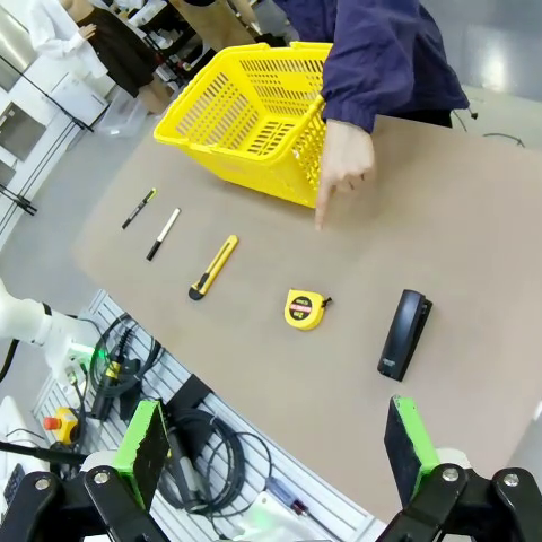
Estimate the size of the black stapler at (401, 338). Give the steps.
Actual size ~ 11.3 cm
Endpoints: (387, 375), (419, 293)
Size in pixels = sqrt((419 - 387)**2 + (375 - 293)**2) = 88 px
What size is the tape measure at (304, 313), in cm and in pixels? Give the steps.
Actual size ~ 5.9 cm
Endpoints: (299, 329), (311, 292)
Size in pixels = sqrt((311 - 299)**2 + (329 - 292)**2) = 39 px
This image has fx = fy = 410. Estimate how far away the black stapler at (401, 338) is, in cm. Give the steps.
Depth = focal length * actual size / size in pixels = 410 * 11.3 / 88 = 52.6 cm
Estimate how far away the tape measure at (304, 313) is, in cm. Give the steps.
Depth = focal length * actual size / size in pixels = 410 * 5.9 / 39 = 62.0 cm
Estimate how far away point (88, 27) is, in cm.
175.3
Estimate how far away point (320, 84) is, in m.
0.691
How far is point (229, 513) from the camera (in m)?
0.694
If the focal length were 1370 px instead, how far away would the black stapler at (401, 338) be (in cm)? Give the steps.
Depth = focal length * actual size / size in pixels = 1370 * 11.3 / 88 = 175.9 cm
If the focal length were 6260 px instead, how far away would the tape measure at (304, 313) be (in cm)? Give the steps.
Depth = focal length * actual size / size in pixels = 6260 * 5.9 / 39 = 947.0 cm
